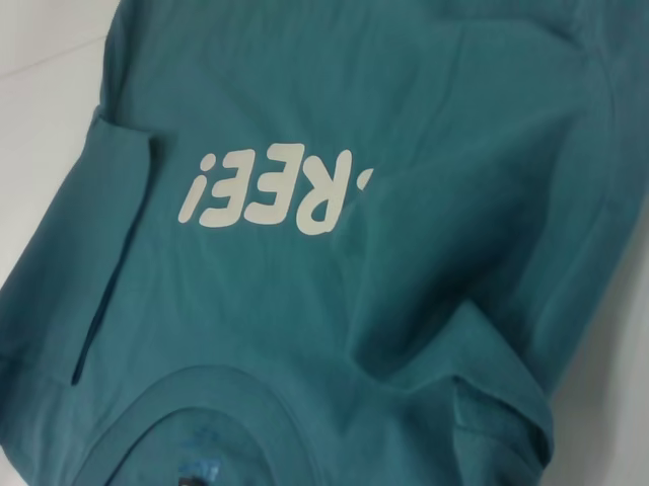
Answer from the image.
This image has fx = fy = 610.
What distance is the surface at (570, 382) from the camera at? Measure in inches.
9.4 in.
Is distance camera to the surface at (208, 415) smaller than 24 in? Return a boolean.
True
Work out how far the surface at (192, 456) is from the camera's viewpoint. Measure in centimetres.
32.6 cm.
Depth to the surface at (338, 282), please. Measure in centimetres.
31.5 cm.
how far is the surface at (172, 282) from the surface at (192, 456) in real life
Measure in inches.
4.5 in.
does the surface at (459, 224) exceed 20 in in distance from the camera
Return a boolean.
False
